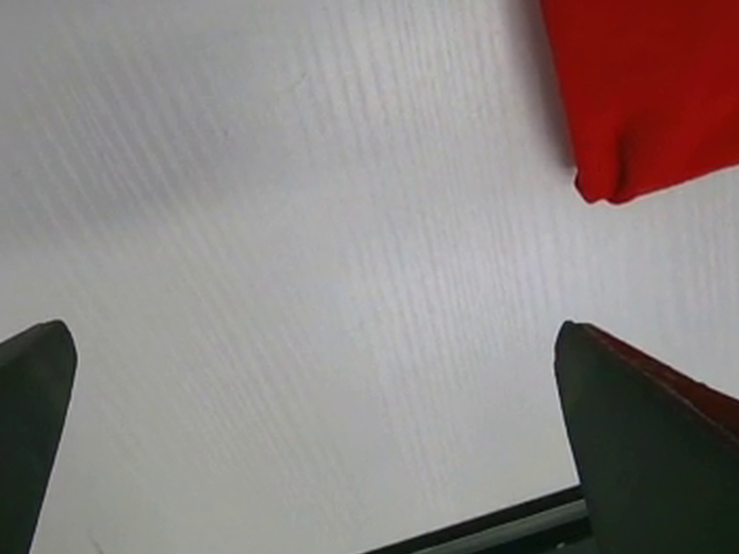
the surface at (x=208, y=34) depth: 218 mm
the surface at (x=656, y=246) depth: 295 mm
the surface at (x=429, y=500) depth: 355 mm
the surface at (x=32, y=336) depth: 131 mm
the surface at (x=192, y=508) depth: 328 mm
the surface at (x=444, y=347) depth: 303 mm
